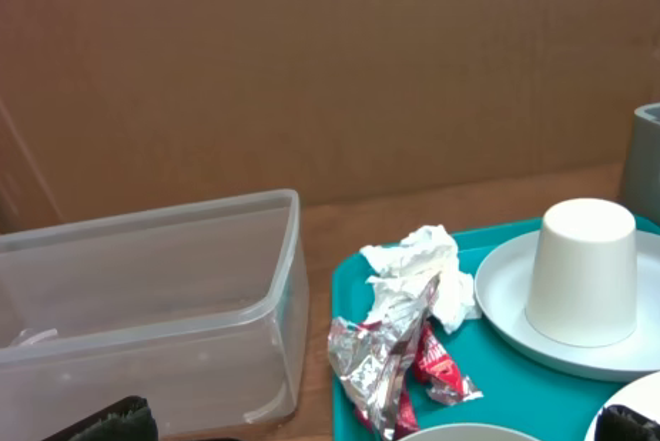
Which has fewer pixel columns between it and the image's left edge: the foil wrapper at (372, 348) or the white cup at (582, 300)?
the foil wrapper
If air were blown at the white cup at (582, 300) from the outside inward toward the photo's middle, which way would the white cup at (582, 300) be pushed, left or right?
left
